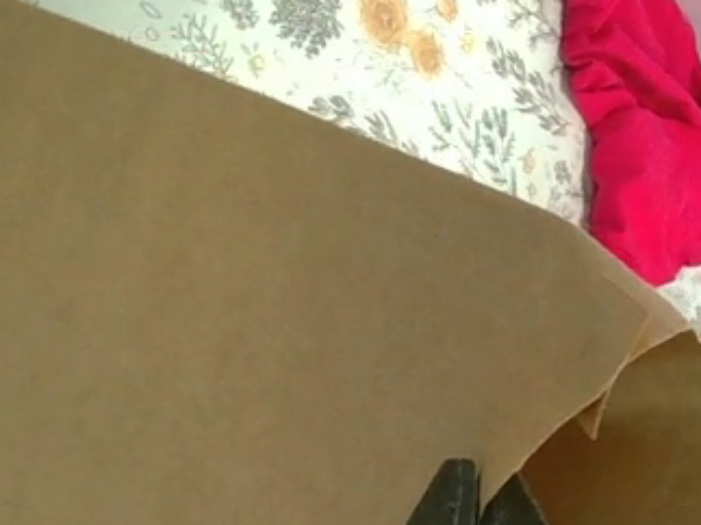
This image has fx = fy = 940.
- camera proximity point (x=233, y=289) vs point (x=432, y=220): point (x=432, y=220)
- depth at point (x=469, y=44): 24.9 inches
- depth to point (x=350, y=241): 6.2 inches
